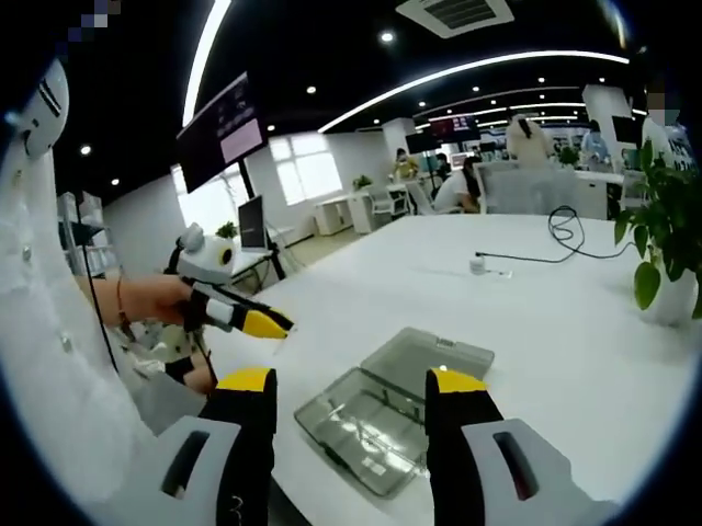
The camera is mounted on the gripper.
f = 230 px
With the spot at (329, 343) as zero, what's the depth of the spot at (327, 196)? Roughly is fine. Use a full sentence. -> From the viewpoint, the spot at (327, 196) is farther than the spot at (329, 343) by approximately 524 centimetres.
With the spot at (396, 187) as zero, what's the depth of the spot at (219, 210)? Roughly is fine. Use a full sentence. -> From the viewpoint, the spot at (219, 210) is farther than the spot at (396, 187) by approximately 66 centimetres.
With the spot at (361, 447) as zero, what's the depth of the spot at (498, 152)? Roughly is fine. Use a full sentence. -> From the viewpoint, the spot at (498, 152) is farther than the spot at (361, 447) by approximately 434 centimetres.
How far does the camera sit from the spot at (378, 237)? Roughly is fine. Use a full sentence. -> Looking through the camera, the spot at (378, 237) is about 110 centimetres away.
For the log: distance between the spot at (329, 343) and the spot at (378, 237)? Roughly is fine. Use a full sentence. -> The 3D distance between the spot at (329, 343) and the spot at (378, 237) comes to 73 centimetres.
